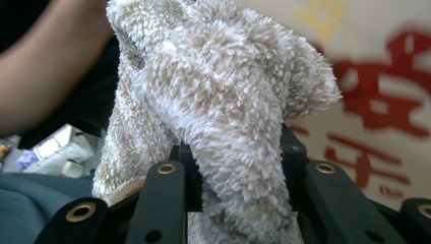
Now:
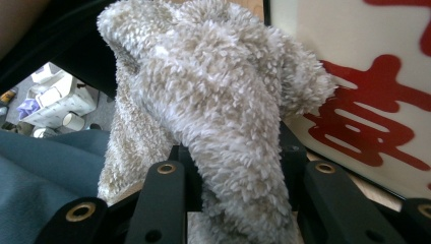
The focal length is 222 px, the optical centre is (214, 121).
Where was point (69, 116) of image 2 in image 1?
[68, 164]
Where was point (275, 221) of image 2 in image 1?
moved
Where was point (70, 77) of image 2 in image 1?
[69, 127]
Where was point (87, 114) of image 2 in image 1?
[86, 161]
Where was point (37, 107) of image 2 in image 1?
[35, 159]
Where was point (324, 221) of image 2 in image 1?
on the gripper
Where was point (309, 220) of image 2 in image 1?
on the gripper
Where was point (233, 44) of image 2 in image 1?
moved
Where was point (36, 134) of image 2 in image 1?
hidden
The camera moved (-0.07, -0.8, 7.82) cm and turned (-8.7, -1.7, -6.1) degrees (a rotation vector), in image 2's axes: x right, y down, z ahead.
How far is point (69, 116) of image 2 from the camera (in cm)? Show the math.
Match in image 1: (68, 164)
Lens distortion: small
Corrected for the turn = (68, 164) rotated by (8.7, 1.7, 6.1) degrees = (77, 115)
Disparity in x = 77 - 69 = 8 px, too small to triangulate
Depth ~ 132.9 cm
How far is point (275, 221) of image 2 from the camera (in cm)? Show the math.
Match in image 1: it moved, so can't triangulate
Depth ~ 6.8 cm
